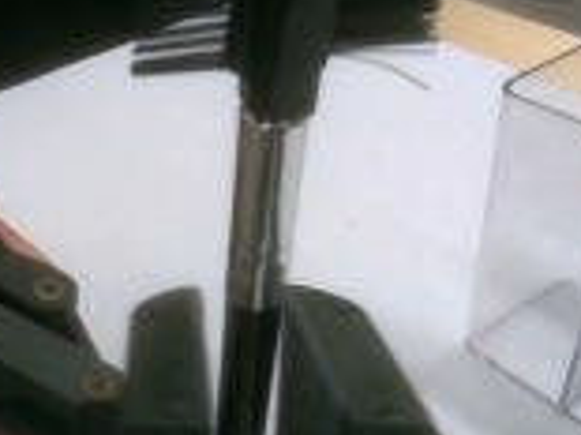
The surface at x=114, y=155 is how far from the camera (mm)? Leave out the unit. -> 412
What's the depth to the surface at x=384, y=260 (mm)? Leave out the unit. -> 341
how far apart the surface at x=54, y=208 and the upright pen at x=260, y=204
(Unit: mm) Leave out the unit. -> 325
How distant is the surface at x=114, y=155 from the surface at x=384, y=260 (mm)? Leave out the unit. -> 154
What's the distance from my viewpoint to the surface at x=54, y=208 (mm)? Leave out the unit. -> 376
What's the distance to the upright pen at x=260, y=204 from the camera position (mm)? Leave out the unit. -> 70
